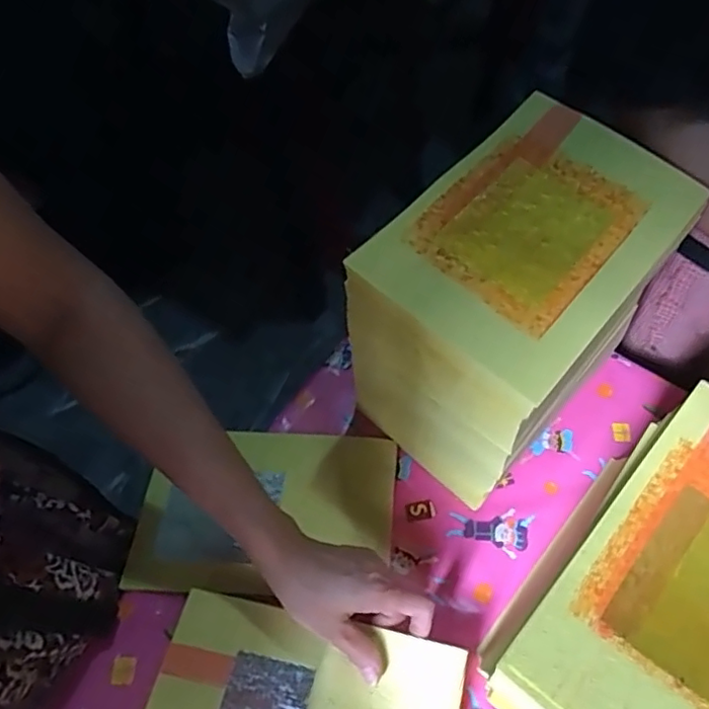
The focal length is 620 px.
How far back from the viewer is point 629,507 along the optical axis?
1.157 ft

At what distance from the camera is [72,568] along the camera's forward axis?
19.10 inches

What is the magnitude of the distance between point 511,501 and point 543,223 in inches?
10.69

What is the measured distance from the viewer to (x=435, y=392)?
1.562 ft

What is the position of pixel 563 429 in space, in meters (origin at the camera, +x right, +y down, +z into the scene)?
(0.215, 0.078, 0.603)

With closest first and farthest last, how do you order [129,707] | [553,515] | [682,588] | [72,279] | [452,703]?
[682,588], [72,279], [452,703], [129,707], [553,515]

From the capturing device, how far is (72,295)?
0.38 m

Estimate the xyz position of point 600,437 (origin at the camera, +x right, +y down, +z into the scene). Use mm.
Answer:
(252, 85, 598)

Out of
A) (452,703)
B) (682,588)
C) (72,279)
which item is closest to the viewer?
(682,588)

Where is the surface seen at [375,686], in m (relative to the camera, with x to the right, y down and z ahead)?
(0.018, 0.254, 0.454)

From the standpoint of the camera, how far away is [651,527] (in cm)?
34.7

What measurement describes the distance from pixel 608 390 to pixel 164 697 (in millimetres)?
492

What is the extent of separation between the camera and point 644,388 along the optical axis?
2.015 ft

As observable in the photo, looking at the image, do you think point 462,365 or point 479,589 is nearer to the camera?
point 462,365

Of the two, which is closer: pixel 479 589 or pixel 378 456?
pixel 479 589

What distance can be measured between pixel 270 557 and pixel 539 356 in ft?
0.78

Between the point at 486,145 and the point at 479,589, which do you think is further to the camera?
the point at 479,589

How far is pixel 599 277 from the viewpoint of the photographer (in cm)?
40.6

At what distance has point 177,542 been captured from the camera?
1.869ft

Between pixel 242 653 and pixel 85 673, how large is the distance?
0.444 feet

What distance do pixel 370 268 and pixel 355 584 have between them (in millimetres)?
227

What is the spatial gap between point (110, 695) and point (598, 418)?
50.5 centimetres

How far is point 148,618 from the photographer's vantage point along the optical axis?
1.778 feet
